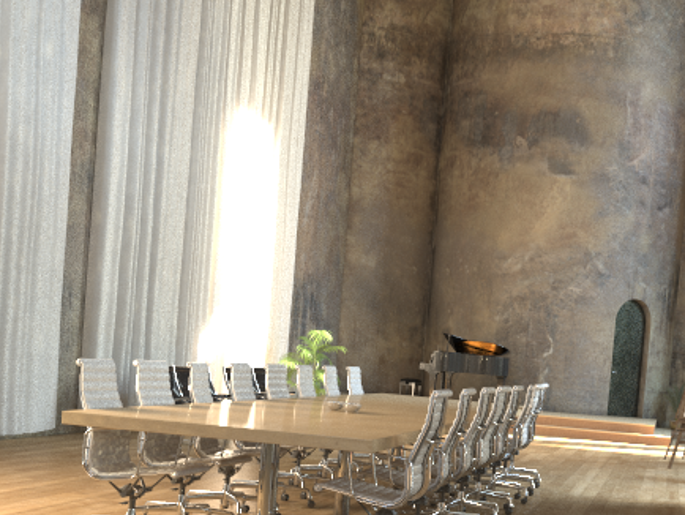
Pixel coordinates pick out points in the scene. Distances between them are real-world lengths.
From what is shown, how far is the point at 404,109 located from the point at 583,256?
4679 millimetres

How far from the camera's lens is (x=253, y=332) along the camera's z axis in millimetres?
21350

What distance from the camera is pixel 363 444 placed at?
6.82 meters

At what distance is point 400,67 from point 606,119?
425cm

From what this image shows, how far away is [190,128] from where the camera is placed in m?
18.4

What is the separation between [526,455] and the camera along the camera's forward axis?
58.7ft

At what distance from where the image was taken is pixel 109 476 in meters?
7.48

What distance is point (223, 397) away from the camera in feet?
54.3

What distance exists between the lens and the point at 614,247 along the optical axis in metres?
26.3

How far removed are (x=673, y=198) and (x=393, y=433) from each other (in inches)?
812

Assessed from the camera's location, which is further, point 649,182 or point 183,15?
point 649,182

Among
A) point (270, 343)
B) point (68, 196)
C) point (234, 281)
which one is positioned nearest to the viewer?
point (68, 196)

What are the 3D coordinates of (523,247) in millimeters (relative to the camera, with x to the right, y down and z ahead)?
(3413, -212, 26388)

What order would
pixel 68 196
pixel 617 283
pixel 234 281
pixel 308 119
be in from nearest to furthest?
1. pixel 68 196
2. pixel 234 281
3. pixel 308 119
4. pixel 617 283

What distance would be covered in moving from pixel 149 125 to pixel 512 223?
10.9 meters

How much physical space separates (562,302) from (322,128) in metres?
5.45

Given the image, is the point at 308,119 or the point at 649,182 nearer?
the point at 308,119

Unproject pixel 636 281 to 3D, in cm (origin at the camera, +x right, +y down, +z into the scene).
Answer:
(563, 43, 2643)

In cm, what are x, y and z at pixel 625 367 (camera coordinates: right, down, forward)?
(547, 208, 2655)

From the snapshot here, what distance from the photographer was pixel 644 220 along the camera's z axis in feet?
87.1

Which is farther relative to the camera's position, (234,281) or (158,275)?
(234,281)

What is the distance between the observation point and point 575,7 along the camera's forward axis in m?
26.5

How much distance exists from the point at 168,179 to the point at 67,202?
2.78 metres
